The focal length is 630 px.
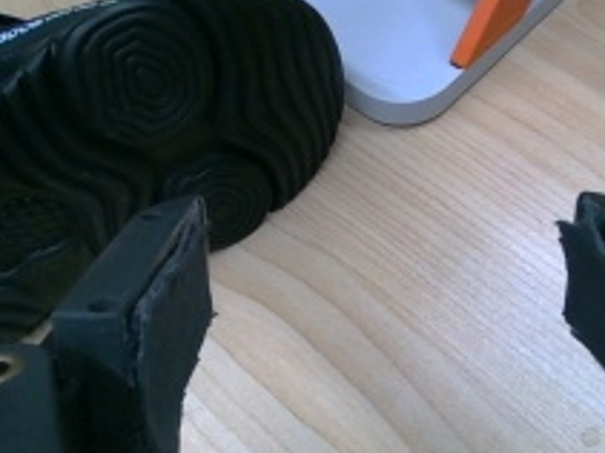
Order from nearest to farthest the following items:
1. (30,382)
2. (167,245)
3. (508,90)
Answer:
1. (30,382)
2. (167,245)
3. (508,90)

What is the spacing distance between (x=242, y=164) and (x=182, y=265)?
0.362ft

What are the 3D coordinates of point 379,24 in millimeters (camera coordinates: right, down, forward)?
(31, -81, 243)

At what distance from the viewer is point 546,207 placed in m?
0.207

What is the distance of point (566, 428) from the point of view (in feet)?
0.570

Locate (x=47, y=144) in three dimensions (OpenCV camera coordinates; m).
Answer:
(-0.064, -0.021, 0.160)

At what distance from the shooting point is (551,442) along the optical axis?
0.173 metres

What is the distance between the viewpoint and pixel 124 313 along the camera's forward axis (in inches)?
2.77

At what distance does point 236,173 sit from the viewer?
0.194 metres

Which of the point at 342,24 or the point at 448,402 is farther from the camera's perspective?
the point at 342,24

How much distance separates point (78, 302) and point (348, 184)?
0.519 feet

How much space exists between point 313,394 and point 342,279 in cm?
3.8

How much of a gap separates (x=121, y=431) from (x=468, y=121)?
0.187 m

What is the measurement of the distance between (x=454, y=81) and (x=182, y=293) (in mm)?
164

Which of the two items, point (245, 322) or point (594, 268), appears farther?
point (245, 322)

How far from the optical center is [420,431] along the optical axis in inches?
7.05

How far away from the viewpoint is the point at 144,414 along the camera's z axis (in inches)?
2.84

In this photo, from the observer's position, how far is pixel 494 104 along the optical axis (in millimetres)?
231

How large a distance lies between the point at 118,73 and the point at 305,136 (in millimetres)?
69

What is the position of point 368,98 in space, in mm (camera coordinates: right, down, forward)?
(24, -47, 226)

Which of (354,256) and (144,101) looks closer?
(144,101)

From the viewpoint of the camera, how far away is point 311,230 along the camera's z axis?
0.708 ft

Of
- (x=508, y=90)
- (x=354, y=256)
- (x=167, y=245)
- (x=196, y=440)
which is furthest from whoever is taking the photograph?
(x=508, y=90)
